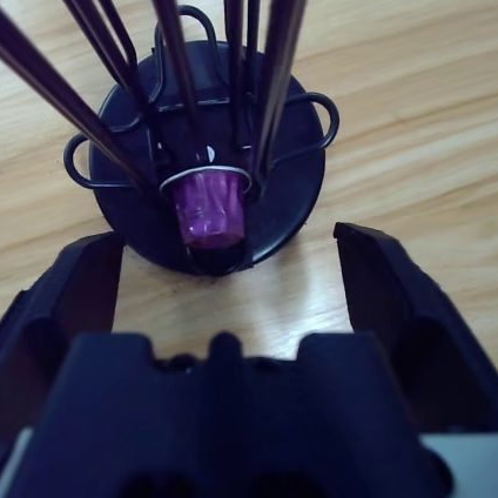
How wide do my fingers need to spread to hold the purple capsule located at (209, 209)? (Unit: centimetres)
around 2.6 cm
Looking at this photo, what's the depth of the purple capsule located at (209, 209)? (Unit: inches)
around 5.1 in
